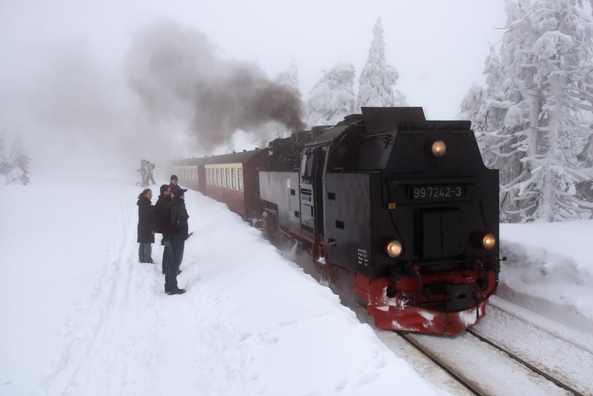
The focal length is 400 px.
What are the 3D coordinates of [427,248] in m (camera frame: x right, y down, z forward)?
(1.85, 0.71, 5.64)

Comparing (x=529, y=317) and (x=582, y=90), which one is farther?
(x=582, y=90)

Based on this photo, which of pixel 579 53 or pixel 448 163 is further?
pixel 579 53

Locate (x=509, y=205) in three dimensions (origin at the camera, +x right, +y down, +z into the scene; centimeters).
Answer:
(829, 29, 1557)

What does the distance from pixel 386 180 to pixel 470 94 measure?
14.9 m

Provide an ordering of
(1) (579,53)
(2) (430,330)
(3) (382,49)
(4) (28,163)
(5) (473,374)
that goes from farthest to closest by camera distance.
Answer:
(4) (28,163)
(3) (382,49)
(1) (579,53)
(2) (430,330)
(5) (473,374)

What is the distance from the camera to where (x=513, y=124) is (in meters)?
13.3

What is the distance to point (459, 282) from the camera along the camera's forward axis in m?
5.79

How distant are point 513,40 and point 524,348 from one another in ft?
39.3

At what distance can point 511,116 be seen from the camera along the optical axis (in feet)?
43.3

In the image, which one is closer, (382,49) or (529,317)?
(529,317)

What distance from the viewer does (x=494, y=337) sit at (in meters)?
5.79

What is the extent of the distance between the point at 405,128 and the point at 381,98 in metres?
19.7

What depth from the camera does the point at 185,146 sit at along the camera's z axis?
5498cm

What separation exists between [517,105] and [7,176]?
44073mm

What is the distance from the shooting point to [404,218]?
5.66 metres

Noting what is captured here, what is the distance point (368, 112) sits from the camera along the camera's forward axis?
20.9 feet

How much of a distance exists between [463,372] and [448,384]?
36 centimetres

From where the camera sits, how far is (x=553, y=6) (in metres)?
12.1

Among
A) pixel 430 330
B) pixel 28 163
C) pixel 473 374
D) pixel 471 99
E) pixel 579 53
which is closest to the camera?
pixel 473 374

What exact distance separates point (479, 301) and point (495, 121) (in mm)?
11212

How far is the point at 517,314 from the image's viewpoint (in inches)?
255

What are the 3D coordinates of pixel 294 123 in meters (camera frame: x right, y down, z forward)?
(-0.07, -3.34, 18.02)
